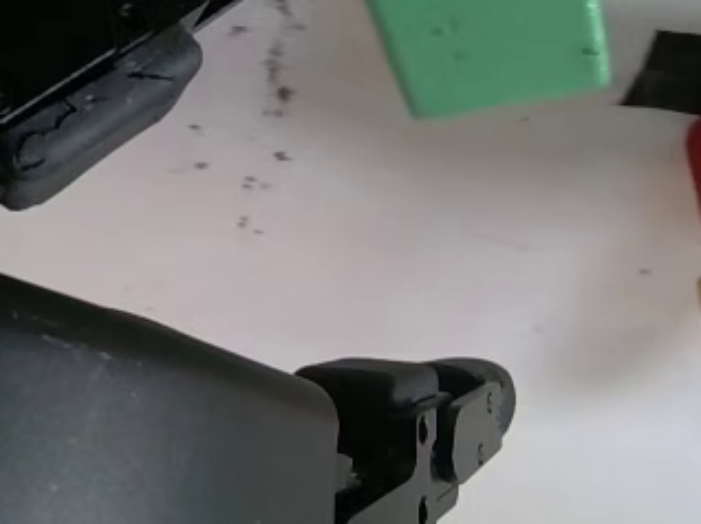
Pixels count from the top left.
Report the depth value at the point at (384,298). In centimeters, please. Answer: 35.8 centimeters
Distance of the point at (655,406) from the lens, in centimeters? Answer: 41.4 centimeters
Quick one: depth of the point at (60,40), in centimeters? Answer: 8.0 centimeters
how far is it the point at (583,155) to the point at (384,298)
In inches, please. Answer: 4.3 inches
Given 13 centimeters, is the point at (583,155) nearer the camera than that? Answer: no
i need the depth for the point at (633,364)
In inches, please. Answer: 15.2 inches
